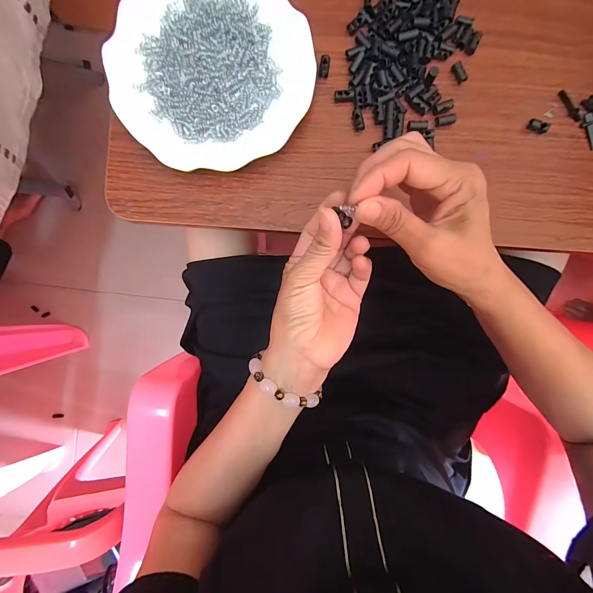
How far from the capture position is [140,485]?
0.34 m

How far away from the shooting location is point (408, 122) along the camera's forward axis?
0.30m

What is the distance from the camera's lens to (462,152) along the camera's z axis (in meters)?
0.31

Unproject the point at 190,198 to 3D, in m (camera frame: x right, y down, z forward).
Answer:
(-0.104, -0.096, 0.304)

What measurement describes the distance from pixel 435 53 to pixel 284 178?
19.5cm

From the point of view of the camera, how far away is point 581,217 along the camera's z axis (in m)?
0.31

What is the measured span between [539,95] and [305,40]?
242mm

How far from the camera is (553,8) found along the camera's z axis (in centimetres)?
31.8

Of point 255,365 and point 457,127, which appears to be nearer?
point 255,365

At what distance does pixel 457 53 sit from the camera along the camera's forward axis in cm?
31.3

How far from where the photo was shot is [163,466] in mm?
332

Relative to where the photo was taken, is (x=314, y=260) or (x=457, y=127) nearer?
(x=314, y=260)

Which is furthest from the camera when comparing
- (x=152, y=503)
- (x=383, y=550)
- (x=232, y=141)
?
(x=152, y=503)

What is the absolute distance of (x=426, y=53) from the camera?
303mm

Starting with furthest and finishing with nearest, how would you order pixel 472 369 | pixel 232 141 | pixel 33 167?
pixel 33 167, pixel 472 369, pixel 232 141

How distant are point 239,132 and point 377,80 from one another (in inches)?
5.62

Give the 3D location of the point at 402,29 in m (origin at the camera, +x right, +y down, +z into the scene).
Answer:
(0.101, -0.256, 0.299)

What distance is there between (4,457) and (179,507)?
979mm

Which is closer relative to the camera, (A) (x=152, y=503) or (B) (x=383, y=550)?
(B) (x=383, y=550)

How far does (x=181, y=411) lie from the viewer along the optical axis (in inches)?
13.47

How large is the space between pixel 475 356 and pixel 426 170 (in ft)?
0.96

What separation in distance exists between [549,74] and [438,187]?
0.827ft

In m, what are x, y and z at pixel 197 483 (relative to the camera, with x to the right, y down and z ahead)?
(-0.092, 0.173, 0.288)
